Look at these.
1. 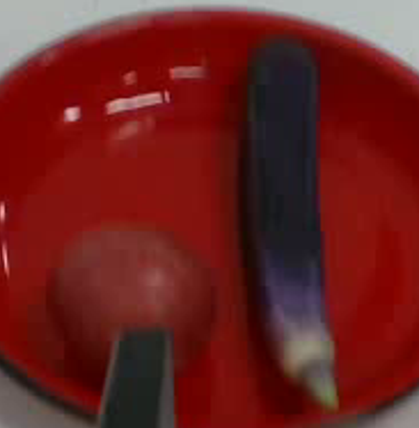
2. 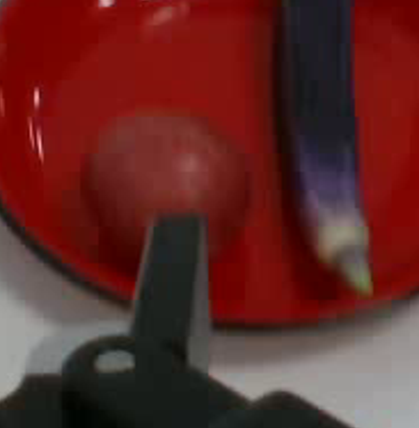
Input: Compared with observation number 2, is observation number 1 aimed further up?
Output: Yes
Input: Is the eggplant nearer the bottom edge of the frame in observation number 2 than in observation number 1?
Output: No
